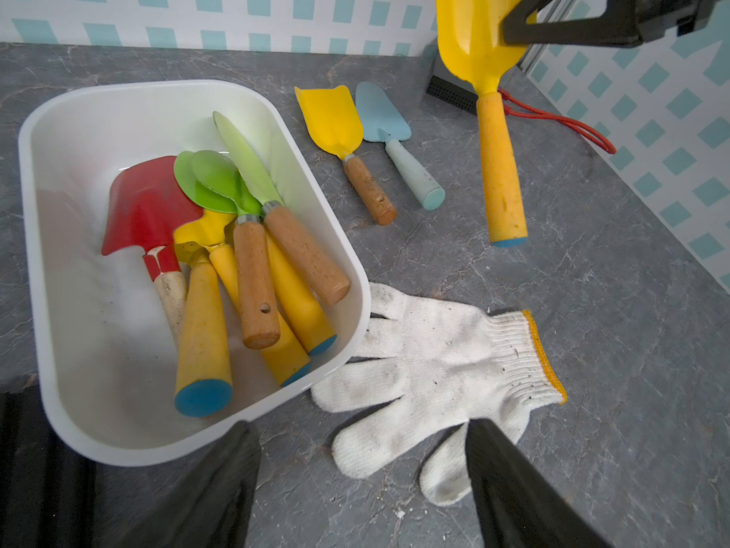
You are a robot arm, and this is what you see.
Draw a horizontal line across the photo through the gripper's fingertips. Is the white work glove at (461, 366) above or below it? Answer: above
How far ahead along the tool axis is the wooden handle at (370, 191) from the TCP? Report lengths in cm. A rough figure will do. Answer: 23 cm
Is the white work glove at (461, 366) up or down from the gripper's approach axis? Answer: down
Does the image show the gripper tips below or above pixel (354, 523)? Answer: above
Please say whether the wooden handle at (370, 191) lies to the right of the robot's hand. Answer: yes
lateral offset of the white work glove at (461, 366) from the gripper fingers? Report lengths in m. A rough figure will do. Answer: right: 0.08 m
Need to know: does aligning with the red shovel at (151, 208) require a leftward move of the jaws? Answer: yes
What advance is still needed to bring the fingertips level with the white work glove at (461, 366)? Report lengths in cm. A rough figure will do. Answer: 13 cm
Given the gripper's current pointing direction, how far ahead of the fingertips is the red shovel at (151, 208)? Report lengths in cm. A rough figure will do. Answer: 15 cm
